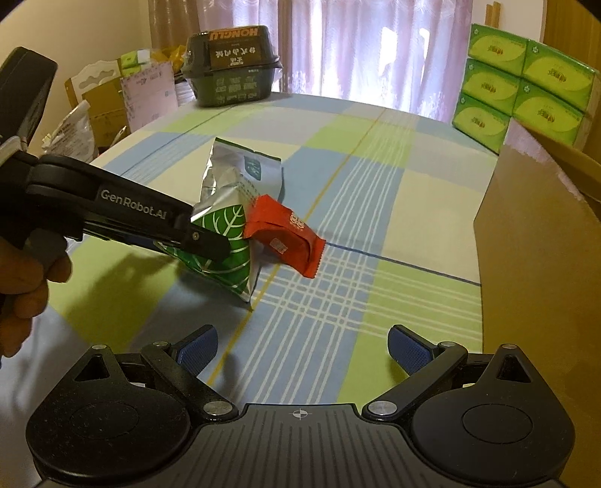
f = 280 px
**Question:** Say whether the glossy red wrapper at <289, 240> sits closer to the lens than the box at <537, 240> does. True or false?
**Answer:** false

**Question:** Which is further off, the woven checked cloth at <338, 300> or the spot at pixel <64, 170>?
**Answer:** the woven checked cloth at <338, 300>

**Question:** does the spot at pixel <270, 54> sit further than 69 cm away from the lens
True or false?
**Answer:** false

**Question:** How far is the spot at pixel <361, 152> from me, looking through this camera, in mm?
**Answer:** 366 mm

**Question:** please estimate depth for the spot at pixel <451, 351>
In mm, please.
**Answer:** 82 mm

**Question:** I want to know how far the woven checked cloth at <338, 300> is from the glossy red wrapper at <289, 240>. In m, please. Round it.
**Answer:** 0.06 m

